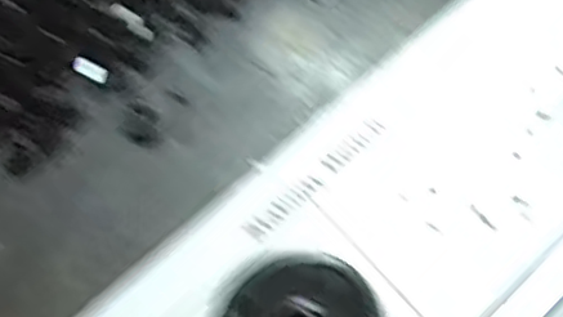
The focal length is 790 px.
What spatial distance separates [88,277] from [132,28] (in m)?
0.113

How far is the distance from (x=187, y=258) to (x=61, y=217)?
61mm

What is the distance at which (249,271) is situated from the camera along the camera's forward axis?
1.118 ft

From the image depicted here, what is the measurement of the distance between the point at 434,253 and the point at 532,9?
129 mm

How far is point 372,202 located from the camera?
351 mm

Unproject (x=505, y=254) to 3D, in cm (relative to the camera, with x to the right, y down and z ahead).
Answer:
(9.7, 4.2, 33.6)

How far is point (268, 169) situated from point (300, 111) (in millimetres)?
32

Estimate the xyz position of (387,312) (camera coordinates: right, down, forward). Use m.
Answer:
(0.045, 0.065, 0.333)

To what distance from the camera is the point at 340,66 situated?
1.228 feet

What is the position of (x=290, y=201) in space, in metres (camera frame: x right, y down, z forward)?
(0.004, 0.019, 0.352)

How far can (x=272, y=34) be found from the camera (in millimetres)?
384

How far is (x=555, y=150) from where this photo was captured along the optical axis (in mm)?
348

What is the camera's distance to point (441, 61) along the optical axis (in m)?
0.368

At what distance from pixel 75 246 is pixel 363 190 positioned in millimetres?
130

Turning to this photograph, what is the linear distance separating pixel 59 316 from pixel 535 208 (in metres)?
0.211

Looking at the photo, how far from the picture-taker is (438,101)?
361 millimetres

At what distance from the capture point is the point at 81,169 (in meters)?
0.371

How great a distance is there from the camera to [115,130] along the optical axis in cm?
37.2
